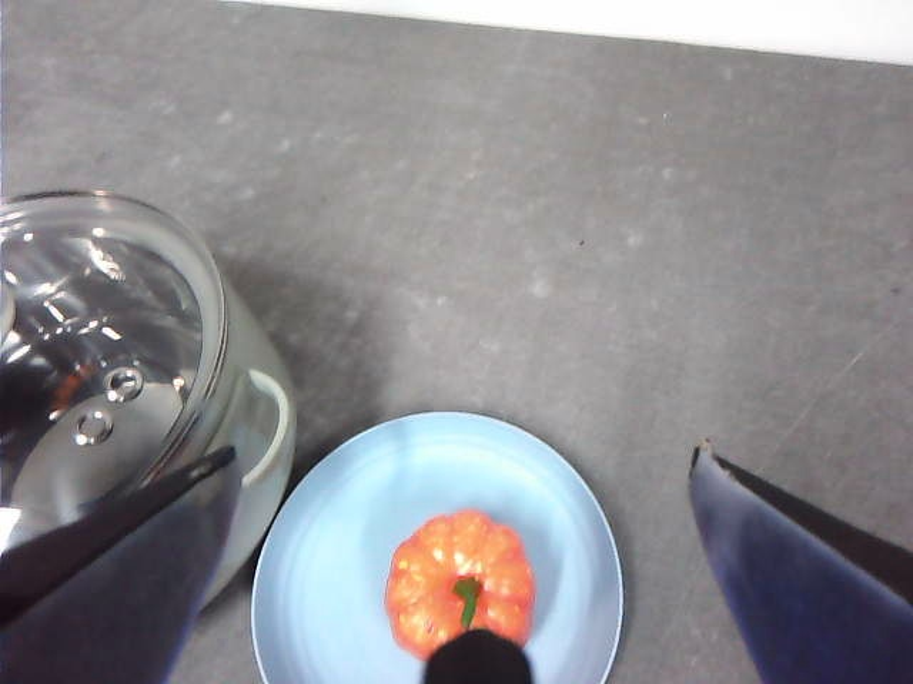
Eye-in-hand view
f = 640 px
Distance from the end of the fingers to the plate at pixel (x=321, y=572), please.
approx. 10.9 inches
